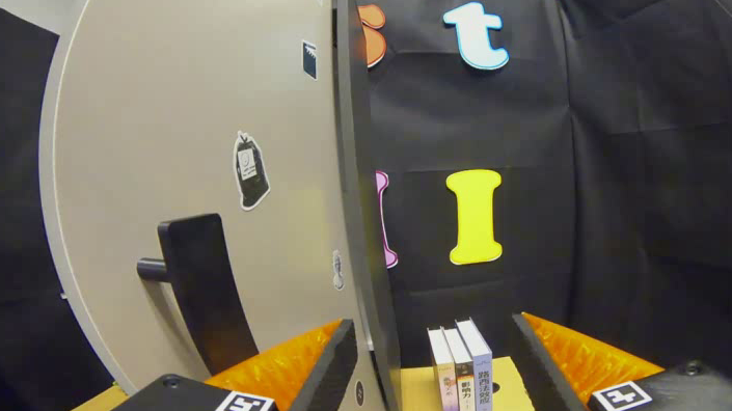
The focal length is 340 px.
depth reading for the surface at (438,218) (inches) = 36.5
the surface at (567,52) to the surface at (701,247) dist (inches) = 31.8
greater camera distance (the surface at (481,44), the surface at (701,247)) = surface at (481,44)
the surface at (676,247) depth (from camera) (inches) = 21.6
